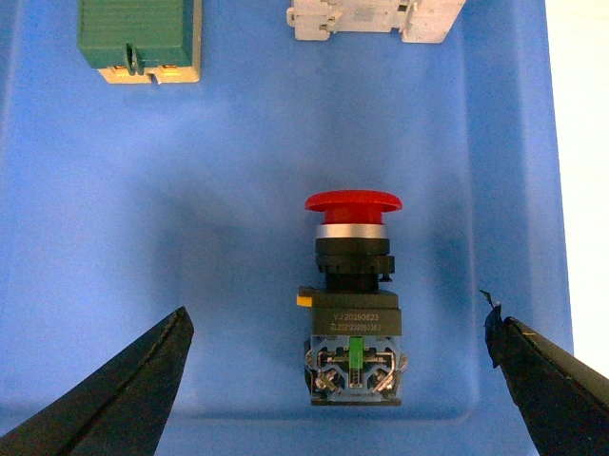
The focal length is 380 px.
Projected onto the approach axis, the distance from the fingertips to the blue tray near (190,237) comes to 6.9 centimeters.
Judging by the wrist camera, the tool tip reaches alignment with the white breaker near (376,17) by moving up.
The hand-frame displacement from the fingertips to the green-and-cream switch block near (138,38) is 7.5 centimeters left, 6.2 centimeters up and 9.1 centimeters forward.
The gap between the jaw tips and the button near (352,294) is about 3.3 centimeters.
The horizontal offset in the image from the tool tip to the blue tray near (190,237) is 5.9 centimeters left.
